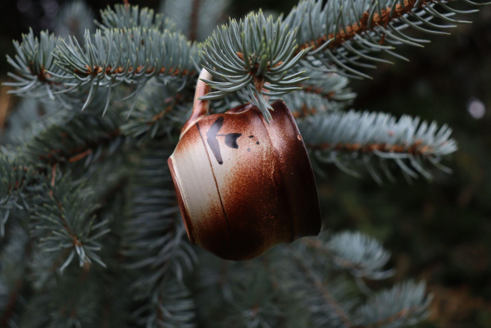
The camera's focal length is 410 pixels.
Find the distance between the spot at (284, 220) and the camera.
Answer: 0.165 m
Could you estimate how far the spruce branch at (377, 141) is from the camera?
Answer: 0.247 m
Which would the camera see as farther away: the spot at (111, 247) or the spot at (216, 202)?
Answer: The spot at (111, 247)
